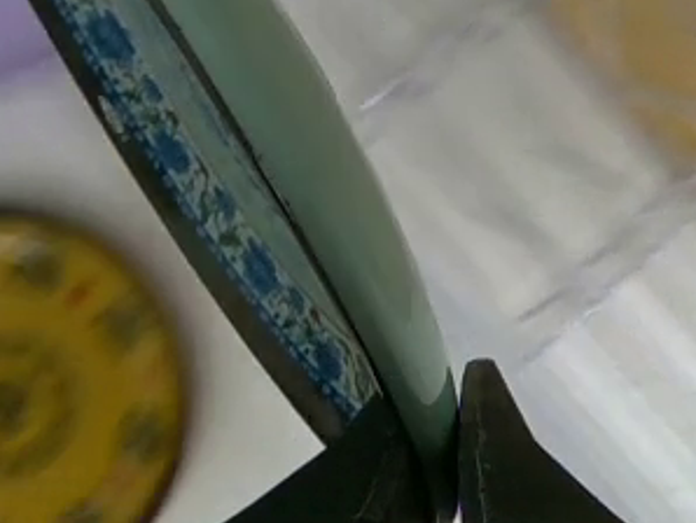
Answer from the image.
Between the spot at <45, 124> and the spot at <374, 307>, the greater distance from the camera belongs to the spot at <45, 124>.
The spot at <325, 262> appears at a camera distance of 11.3 cm.
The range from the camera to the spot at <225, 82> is 10.9 cm.
